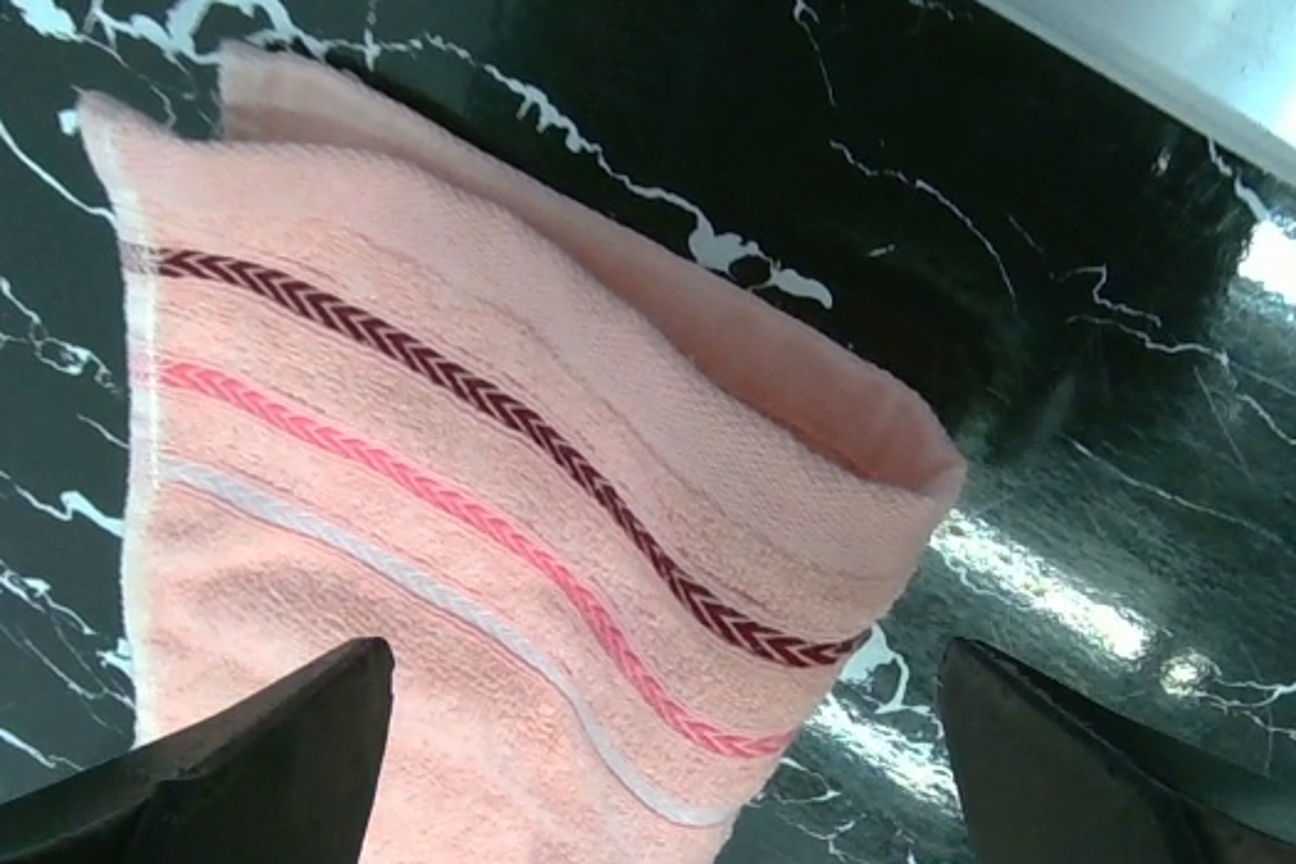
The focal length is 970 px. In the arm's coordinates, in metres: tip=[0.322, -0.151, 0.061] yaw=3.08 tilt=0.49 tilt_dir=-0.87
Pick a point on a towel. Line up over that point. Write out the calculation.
Towel: at (457, 423)
Spot straight below the gripper: (709, 588)
Offset right in the picture ~ -0.056 m
Offset up in the picture ~ 0.017 m
Picture right, in the arm's axes = (cos(yaw), sin(yaw)) = (cos(3.08), sin(3.08)) = (-0.998, 0.062)
Picture up, in the arm's axes = (-sin(yaw), cos(yaw)) = (-0.062, -0.998)
Move = offset right * picture right + offset up * picture up = -0.056 * (-0.998, 0.062) + 0.017 * (-0.062, -0.998) = (0.055, -0.020) m
New position = tip + move = (0.322, -0.151) + (0.055, -0.020) = (0.377, -0.171) m
Distance to move = sqrt(0.055**2 + (-0.020)**2) = 0.059 m
Already lined up (within 0.02 m)? 0.059 >= 0.02, so no
